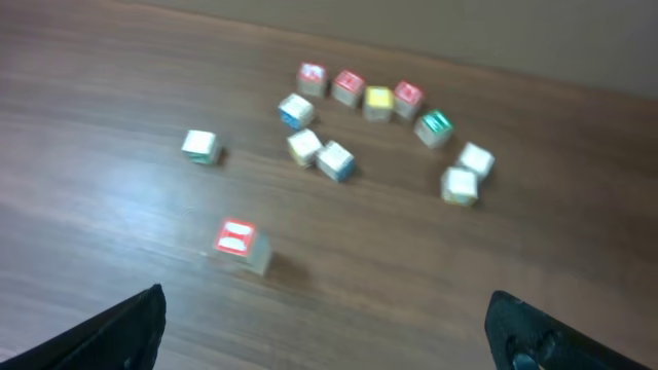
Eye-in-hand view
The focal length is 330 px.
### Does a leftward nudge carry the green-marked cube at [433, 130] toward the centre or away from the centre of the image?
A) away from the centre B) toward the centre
B

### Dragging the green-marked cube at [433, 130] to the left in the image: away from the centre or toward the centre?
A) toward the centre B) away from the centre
A

